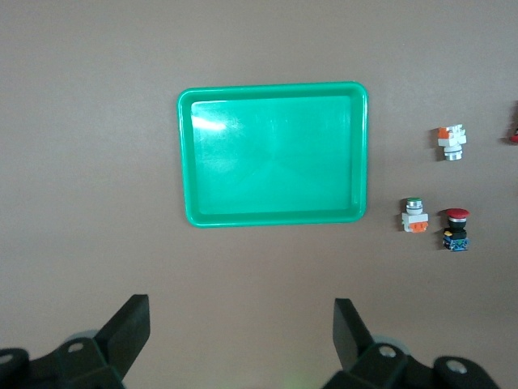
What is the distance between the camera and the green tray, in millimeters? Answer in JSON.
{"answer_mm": 544}
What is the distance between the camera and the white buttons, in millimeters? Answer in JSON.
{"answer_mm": 587}
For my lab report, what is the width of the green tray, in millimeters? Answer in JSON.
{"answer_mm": 339}
